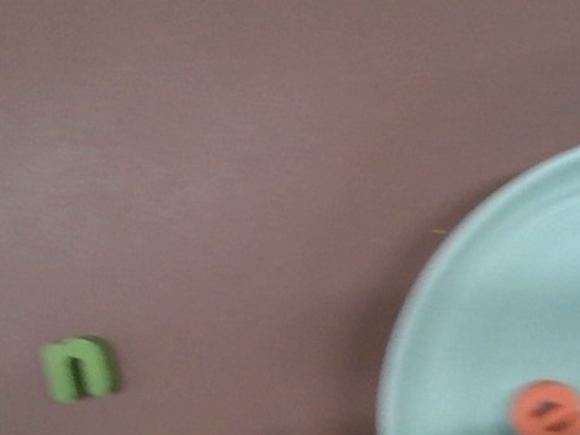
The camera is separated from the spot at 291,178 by 25.0cm.
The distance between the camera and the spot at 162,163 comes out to 25.5cm.
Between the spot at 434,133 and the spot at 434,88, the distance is 1.7cm.
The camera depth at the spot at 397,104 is 24.6cm.
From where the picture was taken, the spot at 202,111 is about 25.4cm away.
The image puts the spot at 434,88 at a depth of 24.5cm.
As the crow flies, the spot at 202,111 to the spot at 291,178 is 4.3cm.
